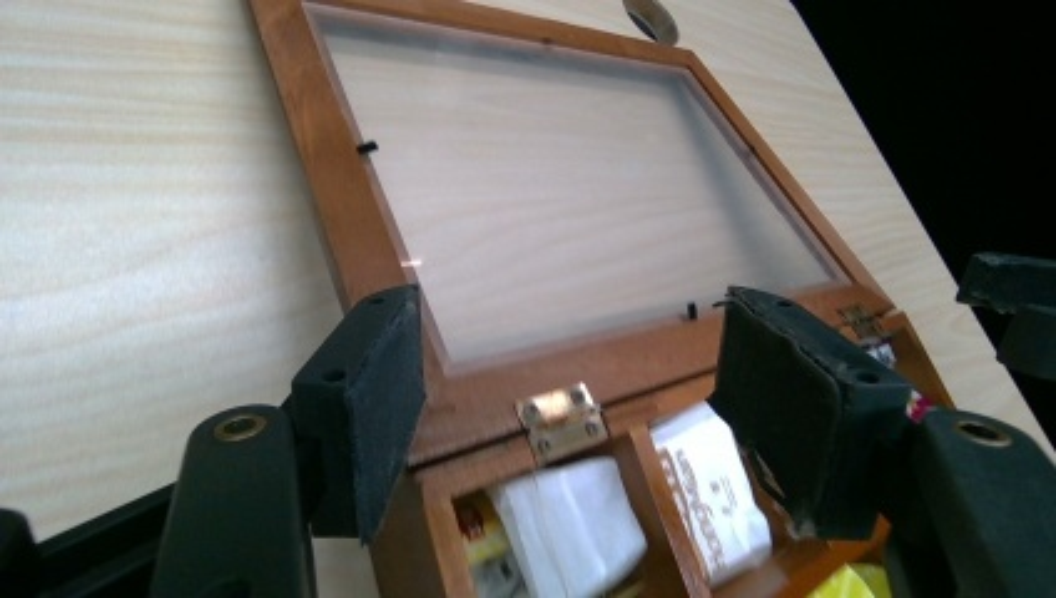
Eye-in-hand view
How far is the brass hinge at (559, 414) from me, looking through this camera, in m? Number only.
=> 0.141
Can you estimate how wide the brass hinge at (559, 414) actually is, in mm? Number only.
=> 16
